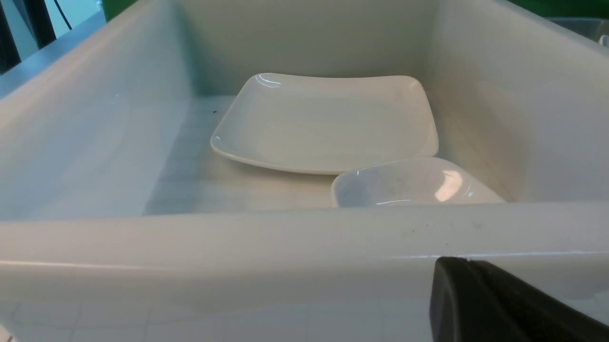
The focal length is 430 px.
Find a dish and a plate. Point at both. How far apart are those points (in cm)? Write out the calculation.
Dish: at (409, 182), depth ≈ 36.9 cm
Plate: at (328, 121), depth ≈ 51.0 cm
Gap in the image plane ≈ 9.4 cm
Depth gap = 51.0 - 36.9 = 14.1 cm
Distance = sqrt(gap in the image plane^2 + depth gap^2) = sqrt(9.4^2 + 14.1^2) = 16.9 cm
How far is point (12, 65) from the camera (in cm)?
72.8
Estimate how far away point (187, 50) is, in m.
0.551
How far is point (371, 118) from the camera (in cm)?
51.4
